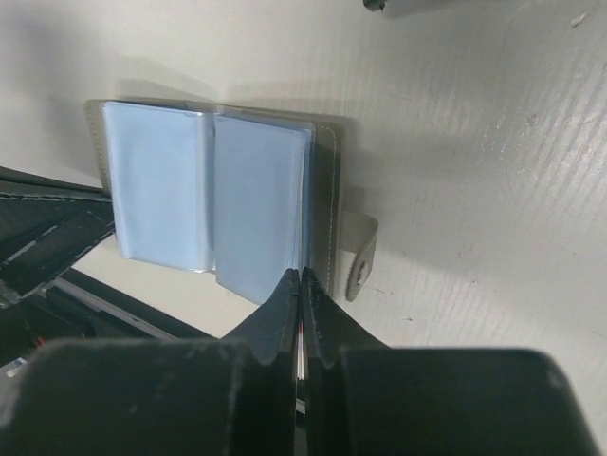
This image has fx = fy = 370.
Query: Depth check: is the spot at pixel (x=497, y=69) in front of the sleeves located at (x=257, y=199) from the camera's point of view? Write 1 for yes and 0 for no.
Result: 1
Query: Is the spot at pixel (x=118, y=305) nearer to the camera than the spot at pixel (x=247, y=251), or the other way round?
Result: Between the spot at pixel (x=247, y=251) and the spot at pixel (x=118, y=305), the one more in the foreground is the spot at pixel (x=247, y=251).
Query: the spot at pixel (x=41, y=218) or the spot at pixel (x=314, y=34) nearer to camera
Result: Of the spot at pixel (x=41, y=218) and the spot at pixel (x=314, y=34), the lower depth value goes to the spot at pixel (x=314, y=34).
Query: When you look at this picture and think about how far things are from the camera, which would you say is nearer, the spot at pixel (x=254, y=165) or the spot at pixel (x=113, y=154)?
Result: The nearer to the camera, of the spot at pixel (x=254, y=165) and the spot at pixel (x=113, y=154), is the spot at pixel (x=254, y=165).
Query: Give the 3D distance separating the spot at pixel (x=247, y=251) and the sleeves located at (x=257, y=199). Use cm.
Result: The sleeves located at (x=257, y=199) lies at a distance from the spot at pixel (x=247, y=251) of about 2.9 cm.
